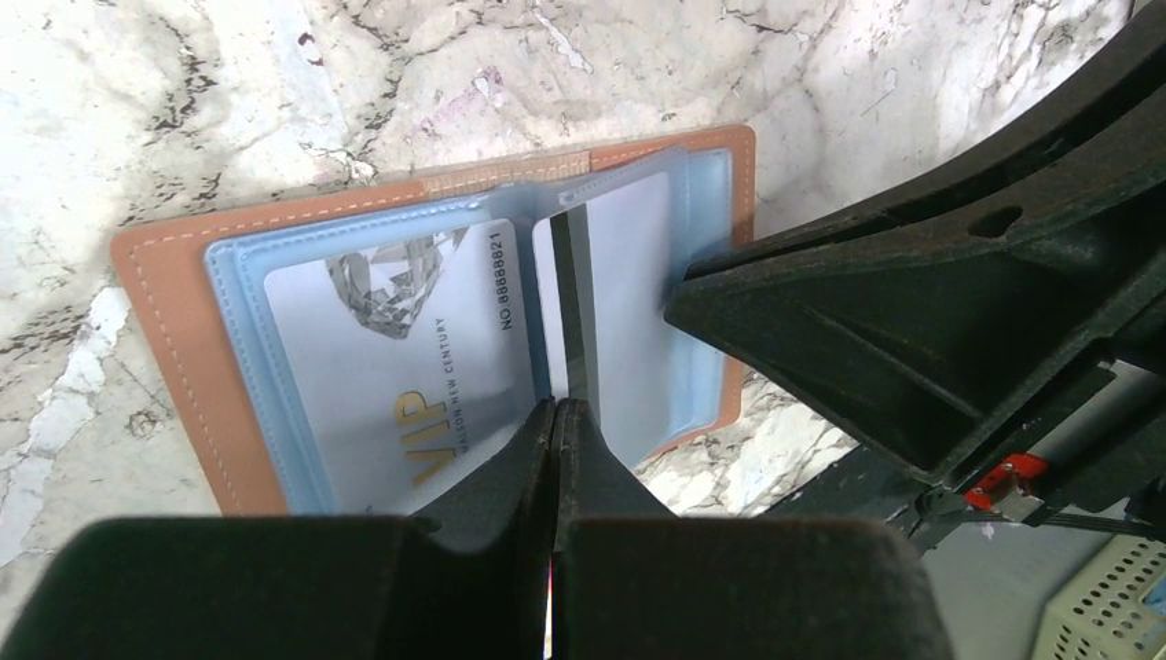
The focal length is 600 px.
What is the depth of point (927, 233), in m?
0.126
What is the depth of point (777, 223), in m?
0.200
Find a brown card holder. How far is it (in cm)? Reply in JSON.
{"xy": [160, 248], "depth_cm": 11.2}
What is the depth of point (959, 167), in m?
0.141
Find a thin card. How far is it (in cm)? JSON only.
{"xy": [399, 315], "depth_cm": 13.3}
